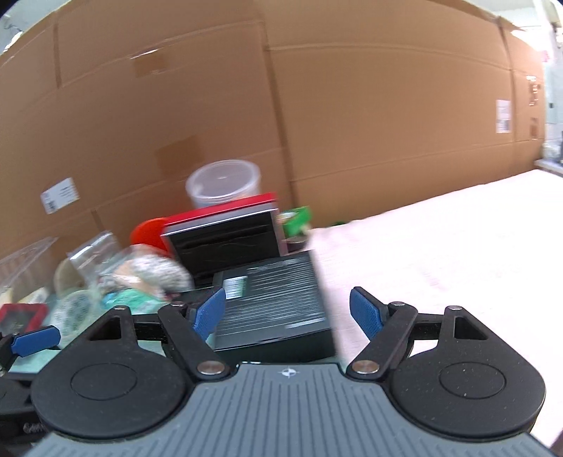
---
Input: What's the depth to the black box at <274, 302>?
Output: 21.4 cm
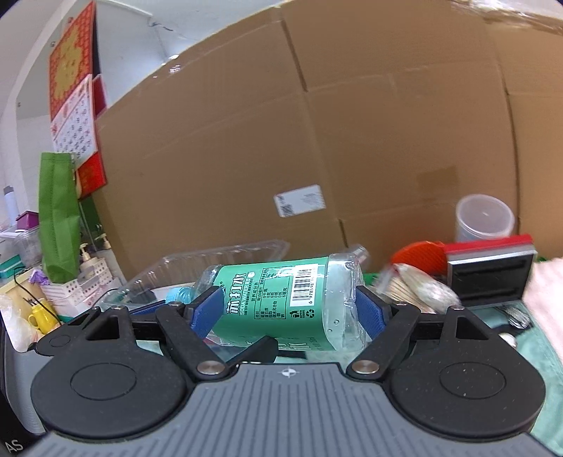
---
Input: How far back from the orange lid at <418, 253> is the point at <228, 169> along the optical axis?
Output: 10.5 cm
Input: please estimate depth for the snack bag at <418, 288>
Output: 29.7 cm
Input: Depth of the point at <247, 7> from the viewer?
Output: 120.6 cm
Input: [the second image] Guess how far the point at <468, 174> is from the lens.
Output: 34.8 cm
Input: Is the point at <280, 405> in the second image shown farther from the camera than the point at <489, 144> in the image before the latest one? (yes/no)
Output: no
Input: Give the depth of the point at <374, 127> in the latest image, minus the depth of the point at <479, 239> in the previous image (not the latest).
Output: 6.5 cm
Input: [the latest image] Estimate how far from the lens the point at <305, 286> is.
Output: 13.1 cm
